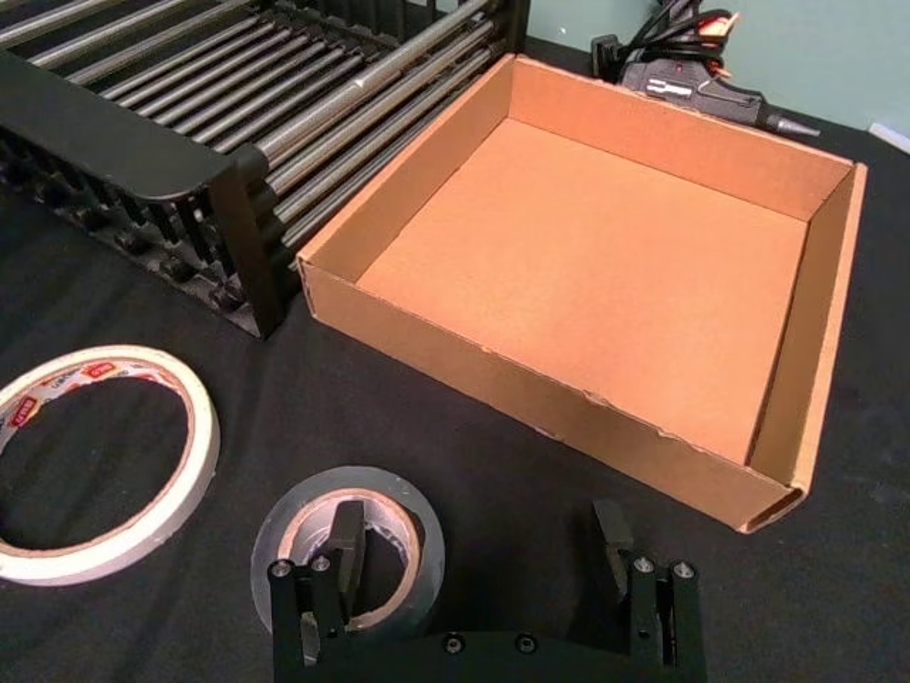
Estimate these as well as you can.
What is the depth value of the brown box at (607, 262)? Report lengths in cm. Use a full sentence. From the viewpoint of this photo, the brown box at (607, 262) is 28.2 centimeters away.
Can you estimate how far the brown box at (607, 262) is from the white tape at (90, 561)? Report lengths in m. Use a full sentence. The distance of the white tape at (90, 561) from the brown box at (607, 262) is about 0.247 meters.
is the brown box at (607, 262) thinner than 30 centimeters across yes
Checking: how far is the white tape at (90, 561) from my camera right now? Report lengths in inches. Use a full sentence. The camera sees the white tape at (90, 561) at a depth of 7.0 inches.
